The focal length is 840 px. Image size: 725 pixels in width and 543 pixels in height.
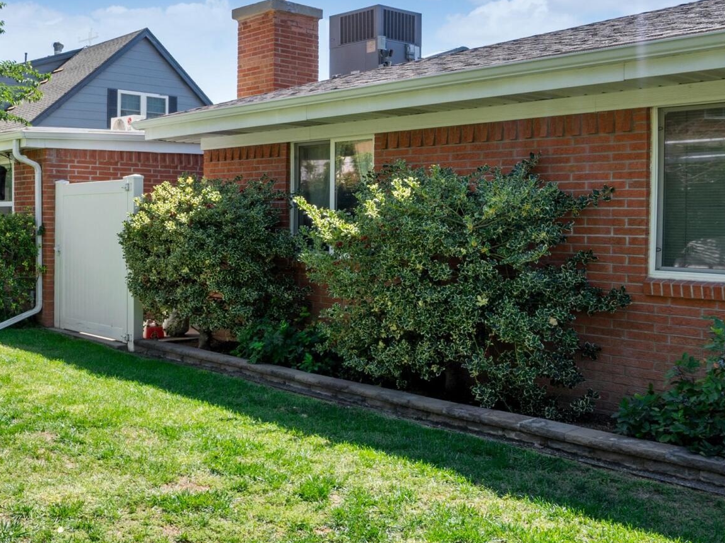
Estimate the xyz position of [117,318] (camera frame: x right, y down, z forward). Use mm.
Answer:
(-3079, 579, 10089)

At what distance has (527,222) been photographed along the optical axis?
6939mm

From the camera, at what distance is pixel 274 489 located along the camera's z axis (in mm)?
4969

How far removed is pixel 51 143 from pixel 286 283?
4.17 meters

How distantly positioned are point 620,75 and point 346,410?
3.25m

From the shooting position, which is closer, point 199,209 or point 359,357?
point 359,357

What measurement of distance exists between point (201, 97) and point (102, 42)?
4.60 metres

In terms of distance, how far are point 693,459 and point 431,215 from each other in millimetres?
2419

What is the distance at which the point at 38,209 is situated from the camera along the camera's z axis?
11045 millimetres

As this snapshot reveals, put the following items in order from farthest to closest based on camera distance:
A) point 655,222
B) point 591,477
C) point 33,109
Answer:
point 33,109 → point 655,222 → point 591,477

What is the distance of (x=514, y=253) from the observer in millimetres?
6730

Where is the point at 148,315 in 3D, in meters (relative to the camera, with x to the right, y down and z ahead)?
(-2.60, 0.53, 9.83)

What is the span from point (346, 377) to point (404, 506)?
3253mm

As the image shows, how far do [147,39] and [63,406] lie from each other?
2503cm

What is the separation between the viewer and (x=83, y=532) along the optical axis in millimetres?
4122

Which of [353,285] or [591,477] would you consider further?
[353,285]

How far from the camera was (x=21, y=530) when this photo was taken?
13.4 ft

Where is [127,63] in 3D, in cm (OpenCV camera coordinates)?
(-839, -740, 2860)

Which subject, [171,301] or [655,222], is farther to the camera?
[171,301]

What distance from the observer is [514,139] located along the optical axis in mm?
7762

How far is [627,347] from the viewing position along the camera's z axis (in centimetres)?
709

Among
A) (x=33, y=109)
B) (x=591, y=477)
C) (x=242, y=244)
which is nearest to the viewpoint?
(x=591, y=477)

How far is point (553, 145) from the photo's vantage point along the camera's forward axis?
7496 millimetres
